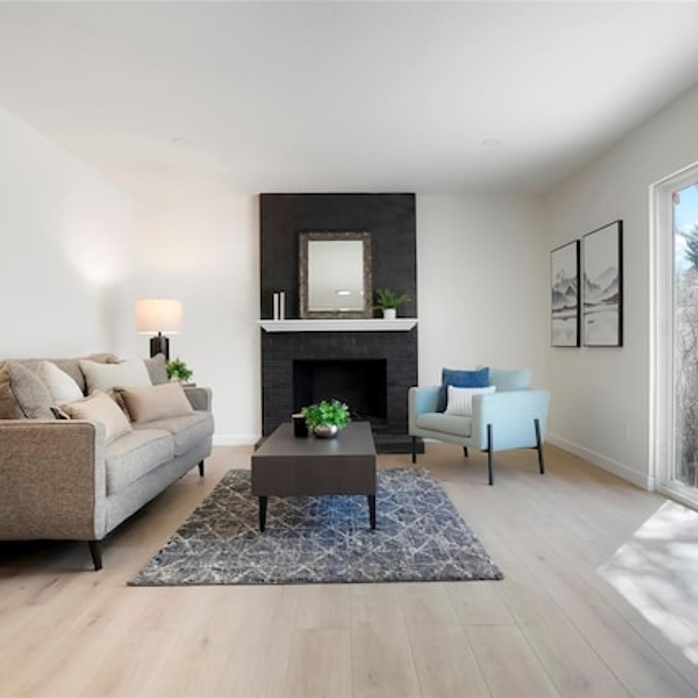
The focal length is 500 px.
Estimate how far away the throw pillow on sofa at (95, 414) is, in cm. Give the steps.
Opposite edges: (67, 403), (123, 435)
Physical size: about 36.0 cm
Apparent size = sqrt((123 - 67)^2 + (435 - 403)^2) = 64 px
Distance = focal length * physical size / apparent size = 500 * 36.0 / 64 = 281.2 cm
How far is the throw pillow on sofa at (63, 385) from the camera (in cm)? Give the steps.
Opposite edges: (48, 360), (71, 402)
Physical size: about 27.6 cm
Apparent size = sqrt((71 - 48)^2 + (402 - 360)^2) = 48 px
Distance = focal length * physical size / apparent size = 500 * 27.6 / 48 = 287.5 cm
